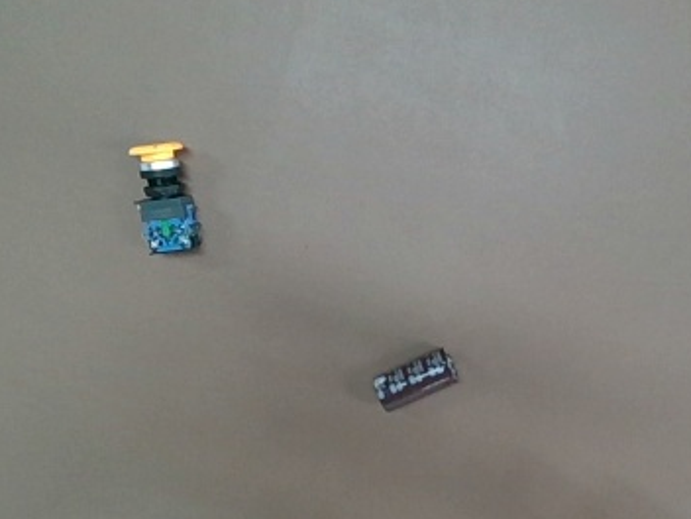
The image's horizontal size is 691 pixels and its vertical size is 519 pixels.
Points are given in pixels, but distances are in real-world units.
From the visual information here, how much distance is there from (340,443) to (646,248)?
11.29 inches

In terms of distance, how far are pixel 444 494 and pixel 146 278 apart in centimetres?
29.7

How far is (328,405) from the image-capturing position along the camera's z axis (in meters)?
0.61

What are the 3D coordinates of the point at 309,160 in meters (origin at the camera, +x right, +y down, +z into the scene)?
(-0.026, -0.073, 0.589)

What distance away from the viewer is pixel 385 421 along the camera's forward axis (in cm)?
60.7

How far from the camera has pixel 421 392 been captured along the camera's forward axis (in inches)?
22.95

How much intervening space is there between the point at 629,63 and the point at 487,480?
1.113 feet

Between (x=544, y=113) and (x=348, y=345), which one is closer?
(x=544, y=113)

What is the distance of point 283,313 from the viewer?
1.987ft

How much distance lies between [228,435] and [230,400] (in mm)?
31

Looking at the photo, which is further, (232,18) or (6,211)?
(6,211)

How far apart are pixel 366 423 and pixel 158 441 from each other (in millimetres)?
174

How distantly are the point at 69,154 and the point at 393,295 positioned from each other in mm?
270

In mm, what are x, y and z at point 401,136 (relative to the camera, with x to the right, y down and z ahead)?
(43, -90, 579)

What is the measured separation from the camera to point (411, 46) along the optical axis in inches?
22.43

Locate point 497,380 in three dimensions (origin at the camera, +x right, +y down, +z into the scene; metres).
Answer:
(0.121, 0.096, 0.592)

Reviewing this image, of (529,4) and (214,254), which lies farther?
(214,254)

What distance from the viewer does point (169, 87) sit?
59.4 cm

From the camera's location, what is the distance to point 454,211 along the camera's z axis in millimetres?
581

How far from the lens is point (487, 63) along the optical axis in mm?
565

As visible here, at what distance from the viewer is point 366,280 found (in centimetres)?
59.5
